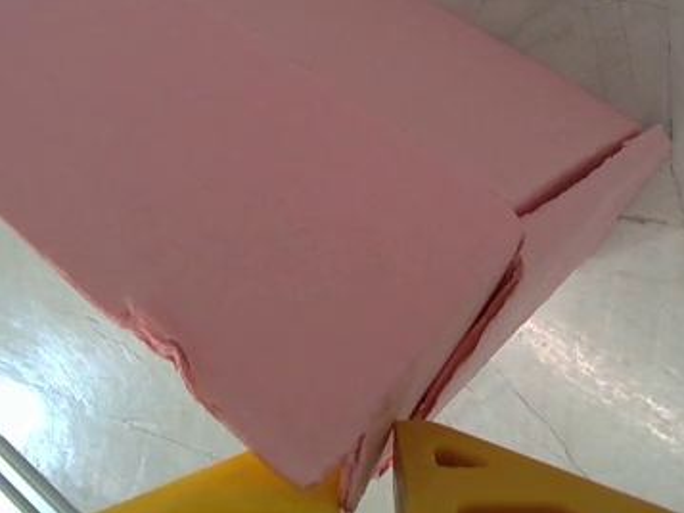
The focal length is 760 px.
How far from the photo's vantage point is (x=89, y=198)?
84 millimetres

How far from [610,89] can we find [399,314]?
4.70 inches

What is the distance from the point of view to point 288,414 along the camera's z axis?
0.07 m

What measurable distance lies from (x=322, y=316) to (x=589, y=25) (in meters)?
0.13

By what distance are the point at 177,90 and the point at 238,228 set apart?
0.073 ft

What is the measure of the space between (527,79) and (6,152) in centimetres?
11.4

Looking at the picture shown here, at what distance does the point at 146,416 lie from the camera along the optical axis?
0.967 feet

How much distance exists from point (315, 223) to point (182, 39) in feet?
0.11

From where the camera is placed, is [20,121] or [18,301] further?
[18,301]

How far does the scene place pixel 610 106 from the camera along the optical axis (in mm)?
175

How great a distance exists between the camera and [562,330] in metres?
0.20

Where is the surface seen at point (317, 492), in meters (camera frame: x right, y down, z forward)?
(-0.002, 0.023, 0.075)

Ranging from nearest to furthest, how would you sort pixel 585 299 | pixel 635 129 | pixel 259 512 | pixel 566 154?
pixel 259 512 < pixel 566 154 < pixel 635 129 < pixel 585 299

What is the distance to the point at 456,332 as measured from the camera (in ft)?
0.28

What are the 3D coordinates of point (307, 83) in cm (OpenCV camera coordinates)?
(-0.4, -2.2, 9.6)

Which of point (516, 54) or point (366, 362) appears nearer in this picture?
point (366, 362)

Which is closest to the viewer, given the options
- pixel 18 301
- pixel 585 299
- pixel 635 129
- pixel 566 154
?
pixel 566 154

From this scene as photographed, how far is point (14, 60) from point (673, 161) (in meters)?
0.14

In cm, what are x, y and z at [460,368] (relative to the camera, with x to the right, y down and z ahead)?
(1.7, 1.6, 10.8)

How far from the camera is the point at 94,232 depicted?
81 millimetres

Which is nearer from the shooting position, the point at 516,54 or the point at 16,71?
the point at 16,71

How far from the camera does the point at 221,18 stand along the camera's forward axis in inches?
3.98

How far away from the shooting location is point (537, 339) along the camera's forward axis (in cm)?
20.2
